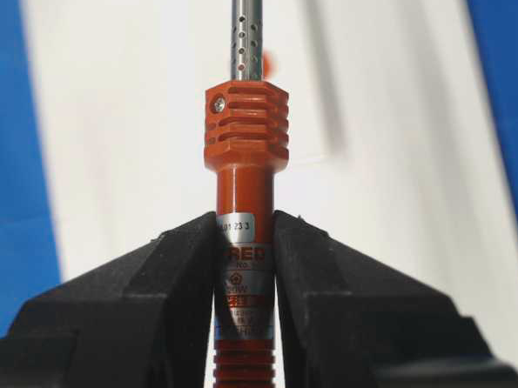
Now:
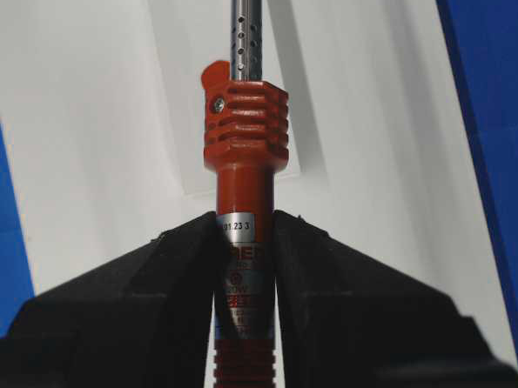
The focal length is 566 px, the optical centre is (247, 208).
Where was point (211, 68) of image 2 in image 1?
hidden
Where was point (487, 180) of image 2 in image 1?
[509, 167]
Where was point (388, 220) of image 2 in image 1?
[411, 205]
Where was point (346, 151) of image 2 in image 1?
[368, 138]
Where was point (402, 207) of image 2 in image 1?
[425, 192]
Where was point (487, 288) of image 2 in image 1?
[513, 272]
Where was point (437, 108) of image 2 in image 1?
[457, 96]
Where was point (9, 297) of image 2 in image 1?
[37, 283]
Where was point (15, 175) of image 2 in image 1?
[46, 164]
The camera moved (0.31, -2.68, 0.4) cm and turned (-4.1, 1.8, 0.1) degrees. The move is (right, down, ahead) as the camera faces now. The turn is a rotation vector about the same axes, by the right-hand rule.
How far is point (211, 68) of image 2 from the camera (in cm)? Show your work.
In image 1: hidden, so can't triangulate
Estimated depth ≈ 25.8 cm
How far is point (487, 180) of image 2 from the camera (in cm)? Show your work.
In image 1: (509, 167)
Lens distortion: small
With the camera's turn undone = (509, 167) rotated by (4.1, -1.8, -0.1) degrees = (490, 126)
Parallax in y = 126 − 180 = -54 px
Pixels from centre = 126 − 208 = -82 px
Depth = (focal length × move down − pixels from centre × move ahead) ÷ parallax = (566 × (-2.68) − (-82) × 0.4) ÷ (-54) = (-1516.88 − (-32.8)) ÷ (-54) = -1484.08 ÷ (-54) = 27.5 cm
